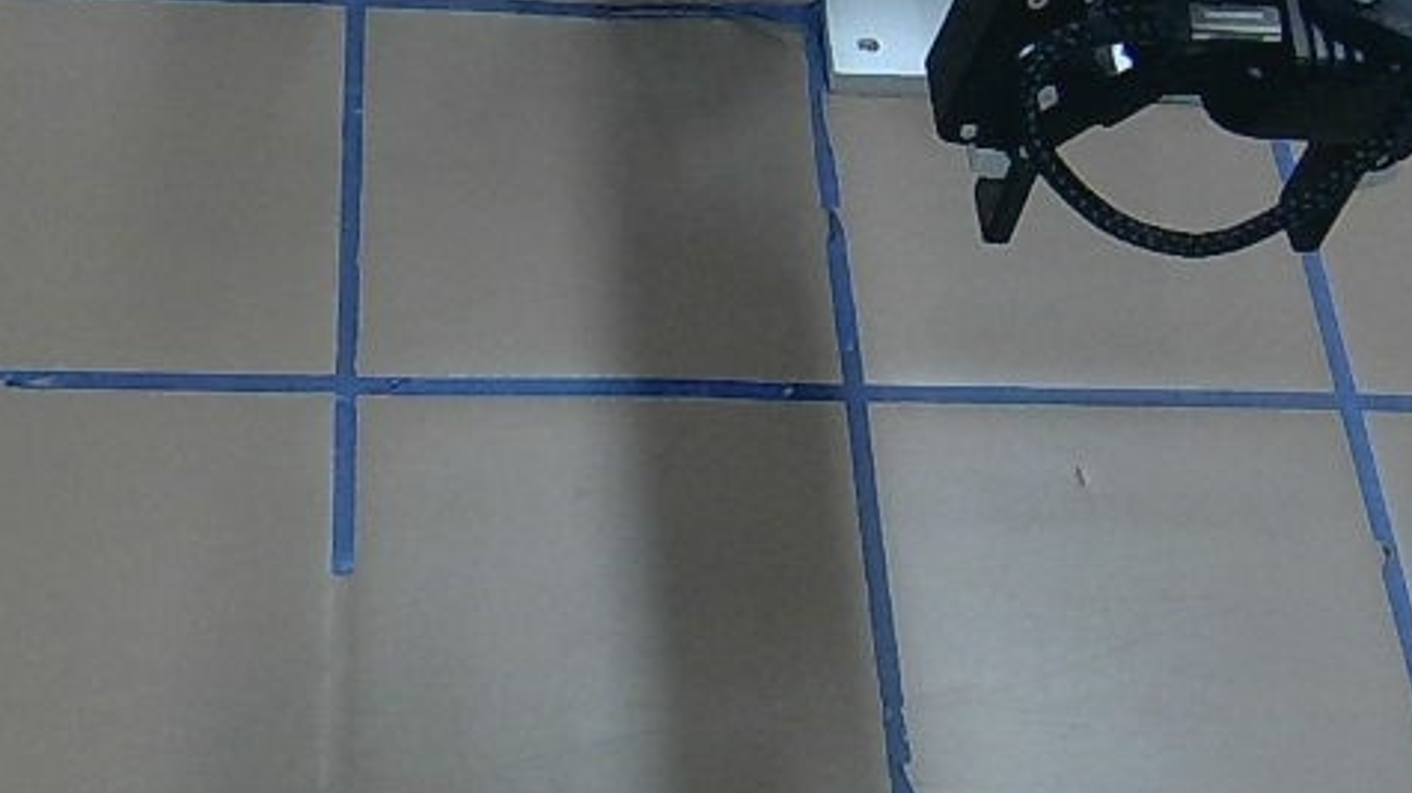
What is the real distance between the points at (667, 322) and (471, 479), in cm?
13.1
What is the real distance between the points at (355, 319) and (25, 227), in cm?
16.9
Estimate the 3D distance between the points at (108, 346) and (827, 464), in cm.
34.1
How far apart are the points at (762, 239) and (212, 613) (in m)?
0.337
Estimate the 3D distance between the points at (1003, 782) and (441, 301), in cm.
34.6
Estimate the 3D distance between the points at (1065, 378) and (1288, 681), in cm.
17.7
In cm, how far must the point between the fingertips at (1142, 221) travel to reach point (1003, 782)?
33.4
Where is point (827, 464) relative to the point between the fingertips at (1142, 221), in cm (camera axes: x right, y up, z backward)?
-4.0, -5.7, -34.3
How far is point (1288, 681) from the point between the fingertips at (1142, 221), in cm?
37.8
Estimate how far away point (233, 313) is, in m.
0.990
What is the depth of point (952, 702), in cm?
90.2
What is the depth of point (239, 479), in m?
0.946
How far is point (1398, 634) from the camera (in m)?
0.936
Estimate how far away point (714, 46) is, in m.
1.087
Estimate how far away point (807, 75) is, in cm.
108.5
